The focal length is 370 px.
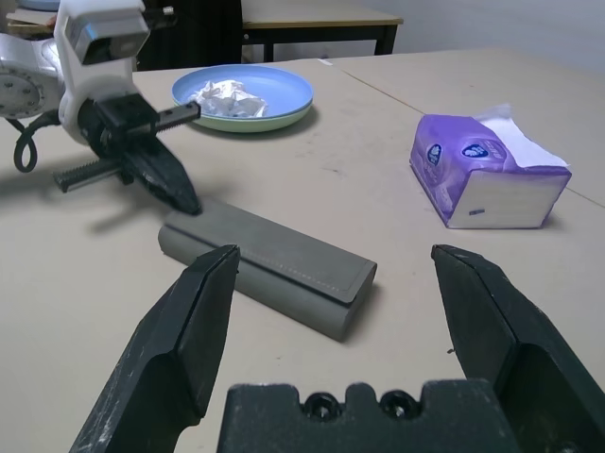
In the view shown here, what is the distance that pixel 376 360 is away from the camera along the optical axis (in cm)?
22.1

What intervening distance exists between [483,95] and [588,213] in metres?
0.37

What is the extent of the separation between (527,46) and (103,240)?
57.10 inches

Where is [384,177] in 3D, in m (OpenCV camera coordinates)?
(0.093, -0.050, 0.401)

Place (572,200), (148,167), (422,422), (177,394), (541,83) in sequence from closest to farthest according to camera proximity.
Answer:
1. (422,422)
2. (177,394)
3. (148,167)
4. (572,200)
5. (541,83)

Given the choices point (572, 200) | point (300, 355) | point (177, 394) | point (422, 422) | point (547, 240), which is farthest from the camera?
point (572, 200)

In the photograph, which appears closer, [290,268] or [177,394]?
[177,394]

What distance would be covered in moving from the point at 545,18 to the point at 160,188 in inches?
54.95

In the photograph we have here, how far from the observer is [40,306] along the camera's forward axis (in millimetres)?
233

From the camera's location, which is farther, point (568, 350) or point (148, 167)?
point (148, 167)

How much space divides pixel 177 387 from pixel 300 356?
0.482ft

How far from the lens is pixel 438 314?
25.3cm

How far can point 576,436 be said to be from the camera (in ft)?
0.22

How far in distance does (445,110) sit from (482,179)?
321 millimetres

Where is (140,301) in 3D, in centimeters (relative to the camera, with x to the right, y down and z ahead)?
(-10.3, 5.0, 24.2)

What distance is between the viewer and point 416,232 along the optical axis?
32.7cm

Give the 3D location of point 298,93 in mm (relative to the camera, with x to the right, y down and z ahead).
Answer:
(0, -190, 539)

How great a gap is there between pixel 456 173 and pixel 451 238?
0.06 m

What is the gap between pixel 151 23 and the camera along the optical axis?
0.867 ft

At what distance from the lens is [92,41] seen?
23.2 cm

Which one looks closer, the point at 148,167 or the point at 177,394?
the point at 177,394

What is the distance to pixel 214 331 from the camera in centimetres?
10.1

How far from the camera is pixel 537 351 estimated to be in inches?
3.01
